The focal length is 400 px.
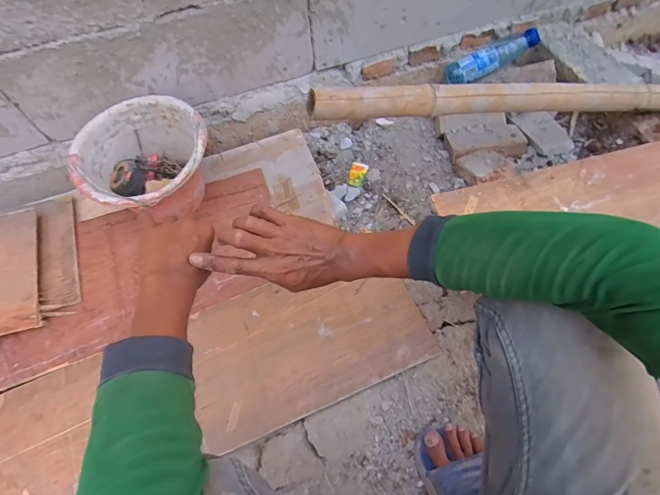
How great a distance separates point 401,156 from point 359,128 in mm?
171

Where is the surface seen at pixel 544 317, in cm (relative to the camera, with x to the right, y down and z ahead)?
(19.5, 6.4, 36.1)

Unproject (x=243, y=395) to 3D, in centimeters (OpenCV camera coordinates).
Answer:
(-15.3, 26.1, 70.2)

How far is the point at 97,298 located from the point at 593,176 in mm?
976

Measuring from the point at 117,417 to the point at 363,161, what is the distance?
0.78m

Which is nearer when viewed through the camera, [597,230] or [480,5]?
[597,230]

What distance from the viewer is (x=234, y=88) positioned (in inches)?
34.96

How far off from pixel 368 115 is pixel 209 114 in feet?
1.40

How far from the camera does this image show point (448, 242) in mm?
380

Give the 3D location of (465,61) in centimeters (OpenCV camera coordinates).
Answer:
(32.5, -44.7, 95.4)

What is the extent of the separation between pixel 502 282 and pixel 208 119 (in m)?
0.77

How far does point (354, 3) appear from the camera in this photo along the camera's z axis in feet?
2.65

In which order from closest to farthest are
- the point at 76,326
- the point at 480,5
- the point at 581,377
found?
the point at 581,377 < the point at 76,326 < the point at 480,5

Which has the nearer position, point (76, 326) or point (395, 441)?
point (395, 441)

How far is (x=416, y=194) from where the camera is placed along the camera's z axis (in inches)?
34.14

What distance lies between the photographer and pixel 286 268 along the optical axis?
0.47m

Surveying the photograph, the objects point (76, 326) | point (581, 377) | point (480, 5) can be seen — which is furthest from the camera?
point (480, 5)

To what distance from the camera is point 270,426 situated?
2.201ft

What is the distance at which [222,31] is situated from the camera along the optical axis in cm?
76.4

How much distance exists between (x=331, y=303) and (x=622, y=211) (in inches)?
21.42

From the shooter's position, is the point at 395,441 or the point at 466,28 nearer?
the point at 395,441

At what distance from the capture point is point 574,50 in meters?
0.98

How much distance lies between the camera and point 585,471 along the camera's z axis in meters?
0.35
